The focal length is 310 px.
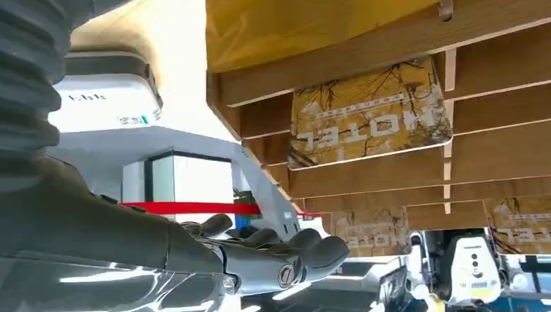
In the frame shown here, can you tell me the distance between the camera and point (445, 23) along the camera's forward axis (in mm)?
117

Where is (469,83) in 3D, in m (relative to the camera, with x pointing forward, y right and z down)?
(0.131, 0.082, -0.031)

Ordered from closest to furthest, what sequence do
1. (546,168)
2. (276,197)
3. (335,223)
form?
1. (546,168)
2. (335,223)
3. (276,197)

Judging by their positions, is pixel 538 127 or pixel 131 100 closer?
pixel 538 127

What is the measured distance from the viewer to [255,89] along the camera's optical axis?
0.147 m

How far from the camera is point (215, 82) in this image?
153 mm

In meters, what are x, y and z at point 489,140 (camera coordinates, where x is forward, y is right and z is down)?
(0.175, 0.121, -0.009)

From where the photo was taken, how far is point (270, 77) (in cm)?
14.5

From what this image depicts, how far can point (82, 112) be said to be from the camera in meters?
0.248

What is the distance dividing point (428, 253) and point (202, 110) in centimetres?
195.0

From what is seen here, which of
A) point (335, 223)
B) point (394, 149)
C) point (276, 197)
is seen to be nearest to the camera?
point (394, 149)

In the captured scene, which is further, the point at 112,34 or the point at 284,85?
the point at 112,34

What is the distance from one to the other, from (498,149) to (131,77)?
23.9cm

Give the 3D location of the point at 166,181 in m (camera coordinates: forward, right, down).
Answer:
(3.402, -1.229, 0.291)

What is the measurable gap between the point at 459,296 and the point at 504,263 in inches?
15.17

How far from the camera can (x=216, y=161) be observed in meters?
3.913

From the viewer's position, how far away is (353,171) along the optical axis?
197 mm

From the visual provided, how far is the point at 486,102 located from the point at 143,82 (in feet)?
0.700

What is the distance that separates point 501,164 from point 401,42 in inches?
3.98

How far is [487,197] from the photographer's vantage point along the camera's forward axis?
19.2 cm

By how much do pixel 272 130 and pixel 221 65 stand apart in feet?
0.142

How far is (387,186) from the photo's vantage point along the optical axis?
0.187m

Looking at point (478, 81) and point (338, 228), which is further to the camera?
point (338, 228)
